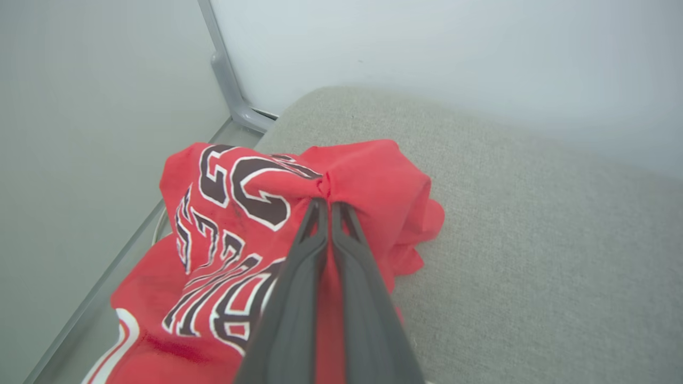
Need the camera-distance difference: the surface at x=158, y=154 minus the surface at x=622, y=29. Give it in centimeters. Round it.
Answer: 23 cm
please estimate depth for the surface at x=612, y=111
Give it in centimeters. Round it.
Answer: 38 cm
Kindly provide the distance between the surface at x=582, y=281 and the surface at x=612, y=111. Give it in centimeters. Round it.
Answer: 32 cm
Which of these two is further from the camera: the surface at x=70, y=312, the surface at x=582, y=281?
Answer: The surface at x=70, y=312
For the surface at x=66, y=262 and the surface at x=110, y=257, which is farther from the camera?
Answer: The surface at x=110, y=257
